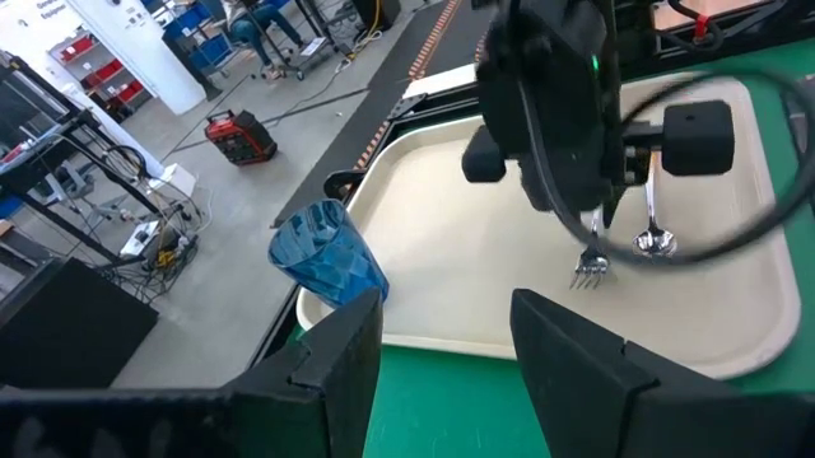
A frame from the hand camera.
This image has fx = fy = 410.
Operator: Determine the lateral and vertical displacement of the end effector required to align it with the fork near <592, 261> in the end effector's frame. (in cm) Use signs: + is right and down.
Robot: 15.0, 9.2
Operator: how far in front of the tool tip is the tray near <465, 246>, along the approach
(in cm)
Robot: 32.7
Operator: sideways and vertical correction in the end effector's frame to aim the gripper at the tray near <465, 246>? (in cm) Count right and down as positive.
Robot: 4.9, 11.3
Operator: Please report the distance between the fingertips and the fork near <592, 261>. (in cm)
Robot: 29.6
